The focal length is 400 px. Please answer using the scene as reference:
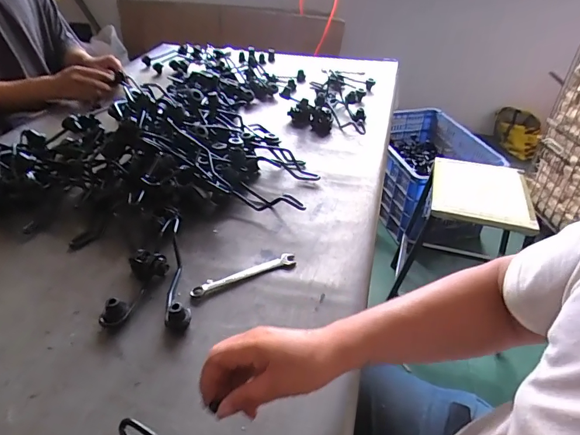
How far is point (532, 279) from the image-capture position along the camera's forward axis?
0.35m

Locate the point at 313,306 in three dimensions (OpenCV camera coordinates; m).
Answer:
(0.034, 0.125, 0.559)

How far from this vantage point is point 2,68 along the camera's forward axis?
1077 mm

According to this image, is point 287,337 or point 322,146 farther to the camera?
point 322,146

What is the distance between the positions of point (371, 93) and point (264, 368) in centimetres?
98.7

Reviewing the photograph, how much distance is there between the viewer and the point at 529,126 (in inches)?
89.75

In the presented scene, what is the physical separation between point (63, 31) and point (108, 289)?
3.422 ft

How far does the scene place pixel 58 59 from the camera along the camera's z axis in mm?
1212

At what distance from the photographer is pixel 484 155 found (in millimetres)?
1825

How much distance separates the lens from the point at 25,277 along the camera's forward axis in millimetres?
595

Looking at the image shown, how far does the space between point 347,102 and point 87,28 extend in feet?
6.64

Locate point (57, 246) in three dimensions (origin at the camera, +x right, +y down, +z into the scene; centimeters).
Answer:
(-38.7, 4.8, 65.9)

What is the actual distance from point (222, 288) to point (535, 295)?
39.1cm

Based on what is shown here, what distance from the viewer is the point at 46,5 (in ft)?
3.80

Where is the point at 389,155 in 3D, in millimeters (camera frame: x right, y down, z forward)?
(416, -260, 1646)

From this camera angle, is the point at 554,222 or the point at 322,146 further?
the point at 554,222

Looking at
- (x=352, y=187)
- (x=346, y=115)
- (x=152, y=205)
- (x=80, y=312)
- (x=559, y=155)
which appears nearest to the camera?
(x=80, y=312)

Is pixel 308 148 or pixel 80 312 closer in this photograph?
pixel 80 312

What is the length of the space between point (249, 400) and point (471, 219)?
0.92m

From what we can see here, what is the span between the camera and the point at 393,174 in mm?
1682

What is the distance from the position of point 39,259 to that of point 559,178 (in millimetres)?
1759

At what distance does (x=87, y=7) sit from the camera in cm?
225.2

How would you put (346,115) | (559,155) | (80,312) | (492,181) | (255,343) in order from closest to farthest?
(255,343), (80,312), (346,115), (492,181), (559,155)
